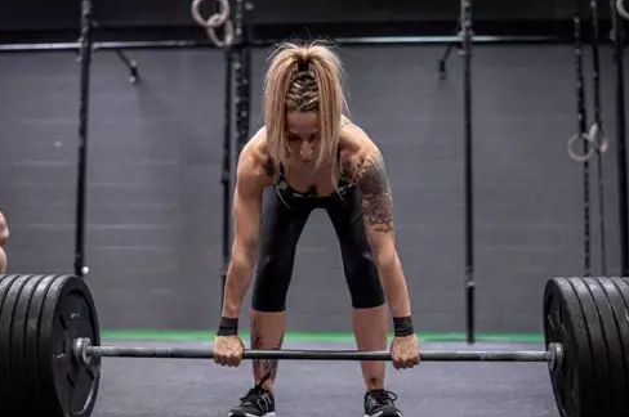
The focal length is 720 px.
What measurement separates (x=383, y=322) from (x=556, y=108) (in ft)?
10.7

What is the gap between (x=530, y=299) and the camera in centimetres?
476

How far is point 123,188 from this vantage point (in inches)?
194

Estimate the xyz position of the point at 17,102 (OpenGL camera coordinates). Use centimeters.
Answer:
(-208, 74, -500)

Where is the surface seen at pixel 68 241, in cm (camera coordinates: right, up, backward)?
(-168, -22, -491)

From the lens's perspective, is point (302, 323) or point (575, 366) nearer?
point (575, 366)

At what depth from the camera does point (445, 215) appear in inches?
190

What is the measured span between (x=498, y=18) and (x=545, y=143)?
0.91 m

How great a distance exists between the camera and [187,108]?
4.95 m

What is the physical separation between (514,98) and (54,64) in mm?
3182

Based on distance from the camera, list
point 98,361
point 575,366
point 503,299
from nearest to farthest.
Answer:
1. point 575,366
2. point 98,361
3. point 503,299

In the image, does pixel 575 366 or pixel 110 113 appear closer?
pixel 575 366

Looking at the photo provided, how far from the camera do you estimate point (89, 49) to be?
4.07 meters

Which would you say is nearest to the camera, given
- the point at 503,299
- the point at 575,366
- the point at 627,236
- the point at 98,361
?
the point at 575,366

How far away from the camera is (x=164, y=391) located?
8.39ft

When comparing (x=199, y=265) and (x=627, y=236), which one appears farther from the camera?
(x=199, y=265)

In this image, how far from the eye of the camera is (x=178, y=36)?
5.01 metres

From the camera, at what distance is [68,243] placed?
4.90 m

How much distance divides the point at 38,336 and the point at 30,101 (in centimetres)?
359

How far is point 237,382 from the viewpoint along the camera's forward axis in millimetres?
2804

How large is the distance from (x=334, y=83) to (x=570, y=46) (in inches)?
142

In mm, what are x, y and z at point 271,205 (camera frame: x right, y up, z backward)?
(-122, 9, -2038)

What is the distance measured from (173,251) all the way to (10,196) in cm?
121
